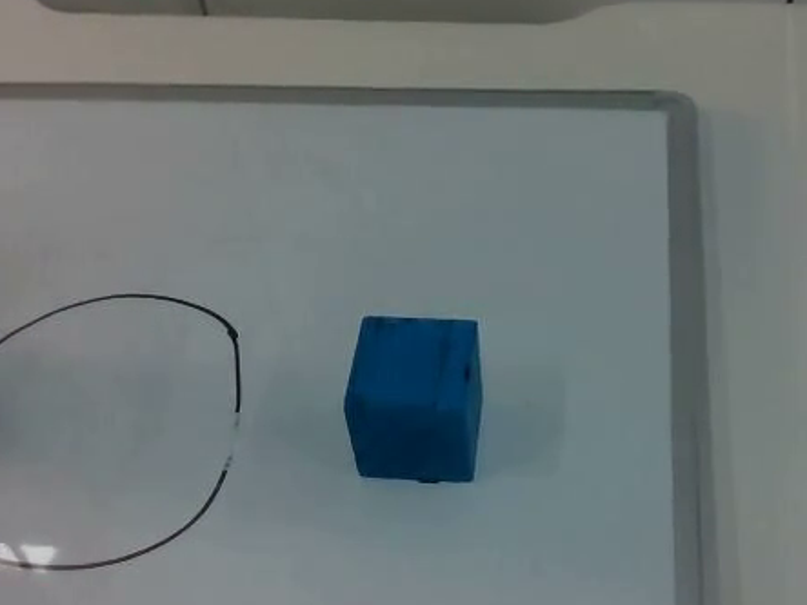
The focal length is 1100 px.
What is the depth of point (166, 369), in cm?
51.8
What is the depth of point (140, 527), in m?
0.46
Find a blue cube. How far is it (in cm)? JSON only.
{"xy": [415, 400], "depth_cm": 43.2}
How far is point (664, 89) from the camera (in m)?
0.65
